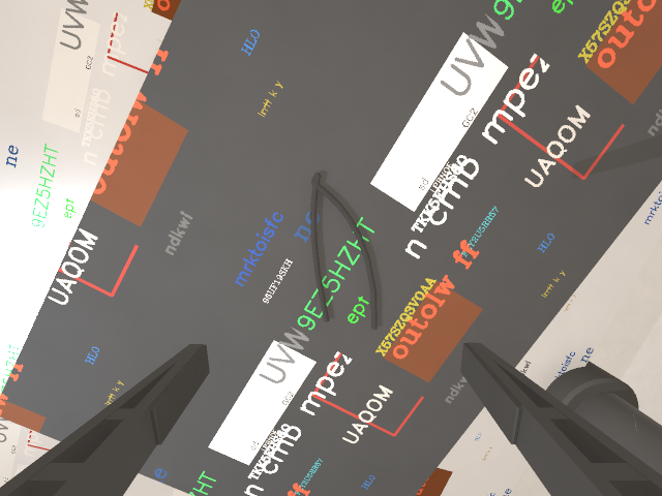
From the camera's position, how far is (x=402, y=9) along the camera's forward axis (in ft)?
0.713

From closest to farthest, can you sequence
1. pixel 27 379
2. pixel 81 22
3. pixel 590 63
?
pixel 81 22 < pixel 590 63 < pixel 27 379

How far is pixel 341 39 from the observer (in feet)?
0.720

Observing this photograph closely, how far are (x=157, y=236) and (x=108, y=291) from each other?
0.238 ft

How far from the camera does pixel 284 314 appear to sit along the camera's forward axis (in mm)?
262

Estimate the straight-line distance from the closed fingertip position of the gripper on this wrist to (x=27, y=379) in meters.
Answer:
0.355

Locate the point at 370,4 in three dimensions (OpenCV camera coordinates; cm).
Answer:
(3.2, -19.5, 21.6)

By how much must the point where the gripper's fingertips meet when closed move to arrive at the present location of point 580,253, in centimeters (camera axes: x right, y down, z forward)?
(24.3, -3.0, 17.6)

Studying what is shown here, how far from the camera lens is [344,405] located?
28.4 centimetres

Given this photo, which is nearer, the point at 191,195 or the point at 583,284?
the point at 191,195

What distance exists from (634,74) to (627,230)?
0.140m

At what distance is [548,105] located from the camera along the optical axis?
0.237m

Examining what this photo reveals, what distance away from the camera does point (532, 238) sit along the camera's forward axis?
25.9cm

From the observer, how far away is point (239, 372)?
0.271 meters

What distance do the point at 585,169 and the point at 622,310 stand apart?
4.788 ft

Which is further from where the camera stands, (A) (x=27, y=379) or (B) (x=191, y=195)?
(A) (x=27, y=379)

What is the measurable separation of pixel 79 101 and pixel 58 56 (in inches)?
1.36

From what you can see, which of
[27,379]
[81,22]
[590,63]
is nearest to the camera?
[81,22]

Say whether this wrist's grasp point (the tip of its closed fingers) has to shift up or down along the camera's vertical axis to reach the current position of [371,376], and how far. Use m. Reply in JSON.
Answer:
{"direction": "down", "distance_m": 0.097}

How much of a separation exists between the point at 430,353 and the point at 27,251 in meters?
0.390

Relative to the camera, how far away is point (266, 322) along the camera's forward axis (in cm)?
26.2

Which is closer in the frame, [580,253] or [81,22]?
[81,22]

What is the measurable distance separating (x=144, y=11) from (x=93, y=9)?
3.8 cm

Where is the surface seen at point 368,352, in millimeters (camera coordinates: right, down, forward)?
(38, 106, 274)

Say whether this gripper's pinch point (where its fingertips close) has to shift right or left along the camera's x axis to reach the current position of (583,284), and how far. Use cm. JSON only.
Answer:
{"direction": "right", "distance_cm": 25.4}

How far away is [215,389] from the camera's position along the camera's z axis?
0.273m

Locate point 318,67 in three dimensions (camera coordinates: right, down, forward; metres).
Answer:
(-0.011, -0.149, 0.222)
